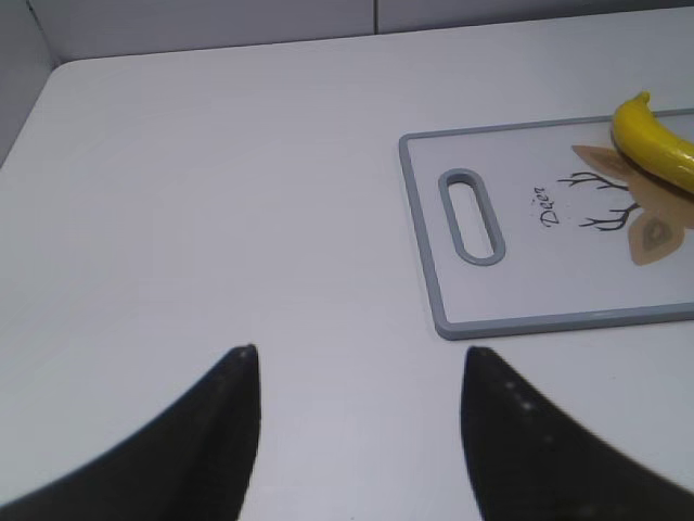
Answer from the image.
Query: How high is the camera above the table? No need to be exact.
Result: 338 millimetres.
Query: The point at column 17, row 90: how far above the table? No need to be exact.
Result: 24 millimetres.
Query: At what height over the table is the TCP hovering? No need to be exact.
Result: 225 millimetres.
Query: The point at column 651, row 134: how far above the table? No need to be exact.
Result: 36 millimetres.
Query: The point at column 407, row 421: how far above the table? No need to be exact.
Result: 0 millimetres.
